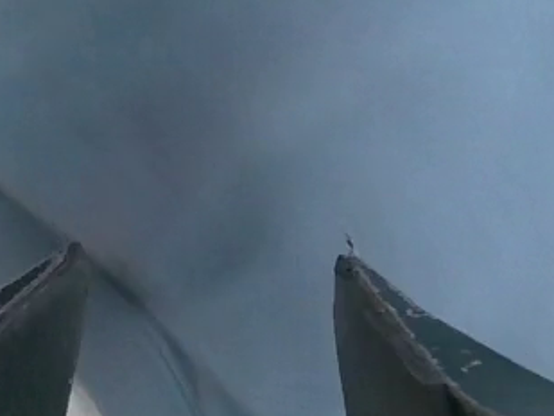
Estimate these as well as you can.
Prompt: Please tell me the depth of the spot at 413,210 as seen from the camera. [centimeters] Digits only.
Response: 22.6

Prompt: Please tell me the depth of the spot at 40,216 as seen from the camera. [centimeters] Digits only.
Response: 18.5

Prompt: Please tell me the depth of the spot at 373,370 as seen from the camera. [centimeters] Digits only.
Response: 11.1

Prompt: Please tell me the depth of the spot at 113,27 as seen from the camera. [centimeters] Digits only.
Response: 18.3

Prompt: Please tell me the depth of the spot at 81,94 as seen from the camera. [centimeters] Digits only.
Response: 18.3

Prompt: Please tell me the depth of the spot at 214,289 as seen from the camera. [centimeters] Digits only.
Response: 20.7

